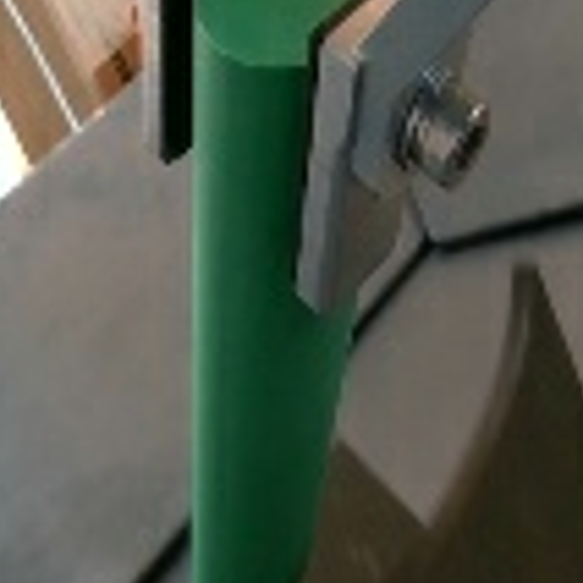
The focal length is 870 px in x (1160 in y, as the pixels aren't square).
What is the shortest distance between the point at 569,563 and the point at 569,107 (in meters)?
0.254

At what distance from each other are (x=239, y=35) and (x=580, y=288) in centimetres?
27.8

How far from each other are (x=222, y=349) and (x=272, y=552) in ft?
0.202

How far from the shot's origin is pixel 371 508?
28.8cm

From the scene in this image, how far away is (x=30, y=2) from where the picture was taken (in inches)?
115.39

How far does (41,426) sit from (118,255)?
0.309 ft

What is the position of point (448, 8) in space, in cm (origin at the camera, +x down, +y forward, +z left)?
(-2.6, 11.0, -1.9)

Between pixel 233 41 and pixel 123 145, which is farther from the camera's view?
pixel 123 145

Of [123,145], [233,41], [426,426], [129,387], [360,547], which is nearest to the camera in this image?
[233,41]

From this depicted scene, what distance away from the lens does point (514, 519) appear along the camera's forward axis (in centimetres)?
19.7

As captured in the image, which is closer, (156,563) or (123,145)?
(156,563)

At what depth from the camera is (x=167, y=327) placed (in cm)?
46.1

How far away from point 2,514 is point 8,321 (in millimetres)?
91

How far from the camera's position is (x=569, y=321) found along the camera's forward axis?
0.354 meters

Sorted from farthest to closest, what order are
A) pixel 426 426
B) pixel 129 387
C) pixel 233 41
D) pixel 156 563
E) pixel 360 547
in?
pixel 129 387 > pixel 156 563 > pixel 426 426 > pixel 360 547 > pixel 233 41

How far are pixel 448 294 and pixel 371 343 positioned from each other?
4.4cm

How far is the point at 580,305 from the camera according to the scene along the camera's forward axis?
0.359 metres

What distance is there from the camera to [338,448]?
296 mm

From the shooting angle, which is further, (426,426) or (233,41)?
(426,426)

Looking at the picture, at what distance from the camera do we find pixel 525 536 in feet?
0.653

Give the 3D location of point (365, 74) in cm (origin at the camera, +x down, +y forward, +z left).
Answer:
(-2.0, 11.1, -0.9)

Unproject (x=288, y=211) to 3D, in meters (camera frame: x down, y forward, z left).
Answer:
(-0.009, 0.135, 0.001)

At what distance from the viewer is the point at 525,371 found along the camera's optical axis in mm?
203
